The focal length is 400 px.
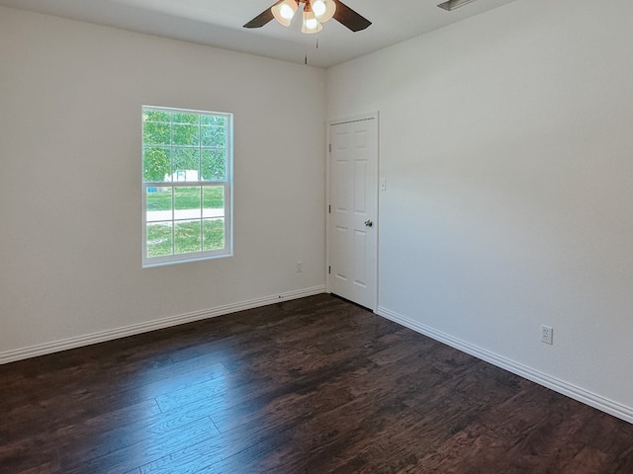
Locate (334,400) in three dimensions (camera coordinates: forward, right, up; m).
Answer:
(2.56, 0.12, -1.06)

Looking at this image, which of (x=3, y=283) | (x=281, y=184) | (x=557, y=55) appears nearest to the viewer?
(x=557, y=55)

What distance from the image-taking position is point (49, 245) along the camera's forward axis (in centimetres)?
320

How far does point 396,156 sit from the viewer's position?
3820mm

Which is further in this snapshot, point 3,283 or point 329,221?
point 329,221

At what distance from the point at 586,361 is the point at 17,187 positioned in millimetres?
4229

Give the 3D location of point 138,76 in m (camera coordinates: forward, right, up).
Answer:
(3.47, -1.55, 1.41)

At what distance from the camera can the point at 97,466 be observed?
1969 millimetres

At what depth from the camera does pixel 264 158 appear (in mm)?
4277

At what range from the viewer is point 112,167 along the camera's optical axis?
3412 millimetres

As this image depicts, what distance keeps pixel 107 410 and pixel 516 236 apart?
2982 mm

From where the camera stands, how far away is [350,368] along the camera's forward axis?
2.99 m

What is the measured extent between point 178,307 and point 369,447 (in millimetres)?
2439

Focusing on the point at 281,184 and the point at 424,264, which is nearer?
the point at 424,264

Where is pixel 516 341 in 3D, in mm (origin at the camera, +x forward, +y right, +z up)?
(2938, 1482, -772)

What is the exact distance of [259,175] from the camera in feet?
14.0

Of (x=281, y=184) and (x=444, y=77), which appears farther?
(x=281, y=184)

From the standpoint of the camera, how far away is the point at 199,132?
12.8 feet

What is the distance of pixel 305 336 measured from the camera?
11.8 ft

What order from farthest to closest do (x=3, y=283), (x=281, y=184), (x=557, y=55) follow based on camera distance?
(x=281, y=184) > (x=3, y=283) > (x=557, y=55)

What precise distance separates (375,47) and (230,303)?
296 centimetres

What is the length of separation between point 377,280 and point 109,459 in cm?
279

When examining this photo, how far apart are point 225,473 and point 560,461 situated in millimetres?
1684
